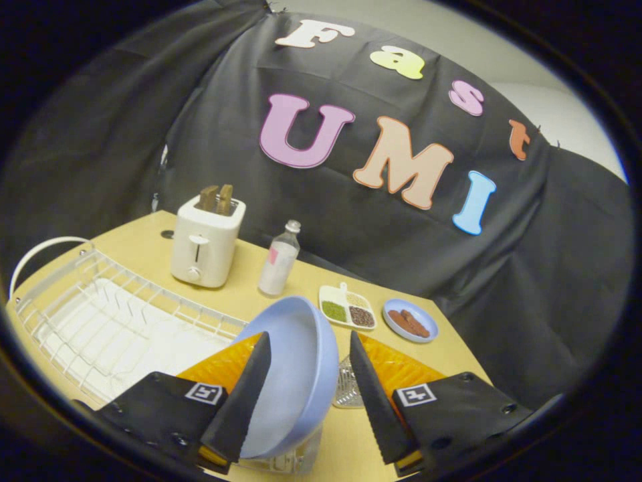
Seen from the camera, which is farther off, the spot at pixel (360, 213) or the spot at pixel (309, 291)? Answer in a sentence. The spot at pixel (360, 213) is further away.
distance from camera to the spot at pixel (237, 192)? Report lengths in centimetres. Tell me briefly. 79.1 cm or so.
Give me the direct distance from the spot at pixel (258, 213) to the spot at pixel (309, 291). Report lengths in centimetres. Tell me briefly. About 42.6 cm, straight-line.
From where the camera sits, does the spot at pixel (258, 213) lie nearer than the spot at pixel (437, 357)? nope
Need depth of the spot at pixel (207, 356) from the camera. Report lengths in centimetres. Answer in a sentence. Its depth is about 26.7 cm.
